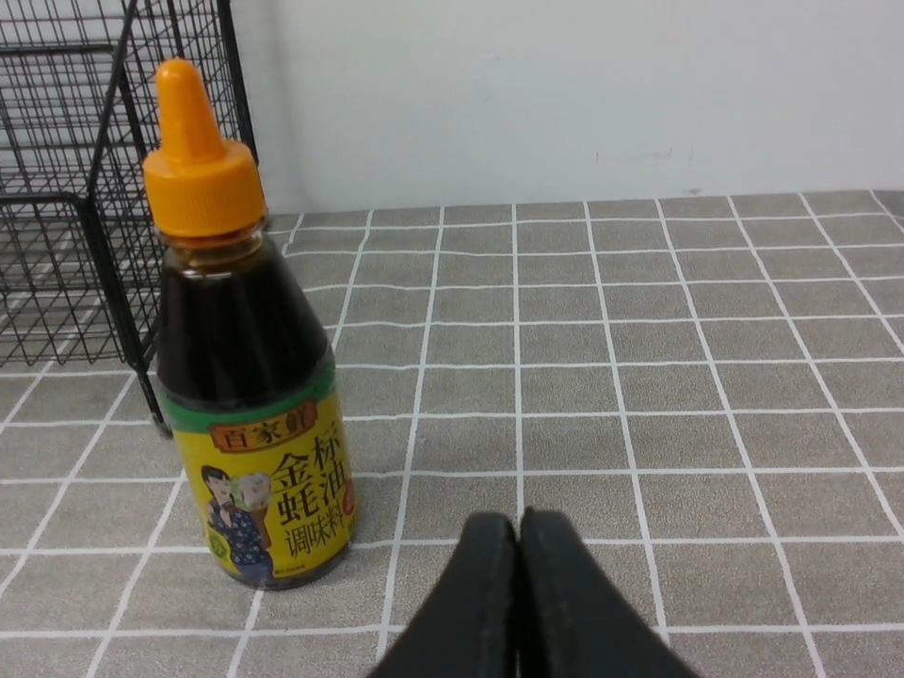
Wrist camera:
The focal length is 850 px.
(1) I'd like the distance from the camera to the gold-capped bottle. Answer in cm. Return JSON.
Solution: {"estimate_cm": 26.7}
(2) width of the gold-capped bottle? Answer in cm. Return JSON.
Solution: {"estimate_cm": 4.7}
